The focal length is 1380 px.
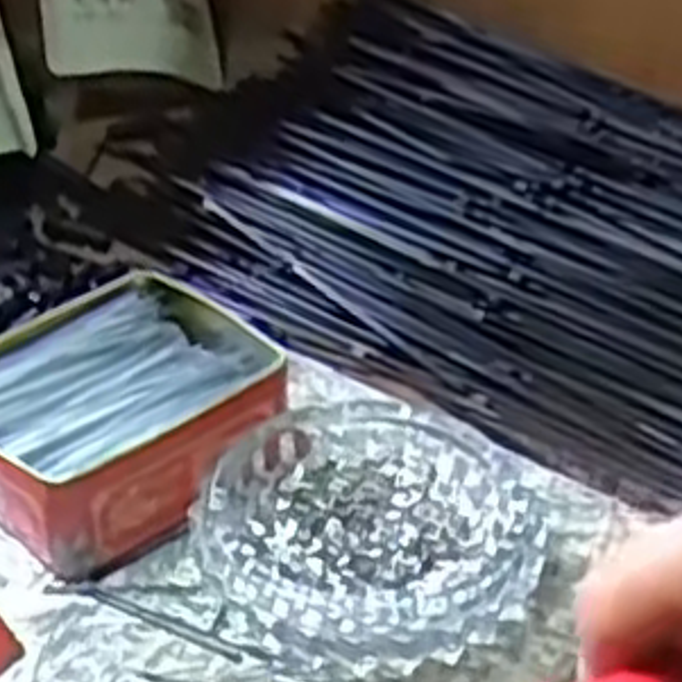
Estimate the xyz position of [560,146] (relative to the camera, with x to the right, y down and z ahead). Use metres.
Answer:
(0.118, -0.104, 0.784)

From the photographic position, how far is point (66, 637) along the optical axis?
490 millimetres

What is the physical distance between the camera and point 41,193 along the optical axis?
2.666 ft

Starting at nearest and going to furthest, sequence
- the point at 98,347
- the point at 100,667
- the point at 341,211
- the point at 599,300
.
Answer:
the point at 100,667 → the point at 98,347 → the point at 599,300 → the point at 341,211

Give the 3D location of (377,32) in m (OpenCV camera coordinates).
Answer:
(0.021, -0.190, 0.898)

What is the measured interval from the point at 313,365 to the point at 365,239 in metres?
0.124

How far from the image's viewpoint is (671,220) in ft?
2.371

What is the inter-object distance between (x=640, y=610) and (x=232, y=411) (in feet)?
1.074

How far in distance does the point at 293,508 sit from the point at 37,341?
13.5cm

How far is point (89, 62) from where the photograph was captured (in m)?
0.884

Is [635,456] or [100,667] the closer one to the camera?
[100,667]

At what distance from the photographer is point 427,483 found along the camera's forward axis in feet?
1.790

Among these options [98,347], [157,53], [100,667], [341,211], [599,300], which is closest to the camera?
[100,667]

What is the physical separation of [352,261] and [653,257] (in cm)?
14.6

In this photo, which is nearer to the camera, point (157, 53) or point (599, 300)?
point (599, 300)

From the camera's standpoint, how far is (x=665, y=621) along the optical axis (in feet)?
0.695

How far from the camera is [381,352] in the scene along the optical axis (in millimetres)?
656

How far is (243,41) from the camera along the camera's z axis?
1.002m

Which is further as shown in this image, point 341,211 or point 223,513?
point 341,211

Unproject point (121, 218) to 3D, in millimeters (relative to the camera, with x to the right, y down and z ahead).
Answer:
(-123, -68, 779)

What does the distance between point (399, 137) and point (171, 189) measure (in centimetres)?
13.1

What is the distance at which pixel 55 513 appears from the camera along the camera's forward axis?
499mm

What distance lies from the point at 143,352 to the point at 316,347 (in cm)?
12.0
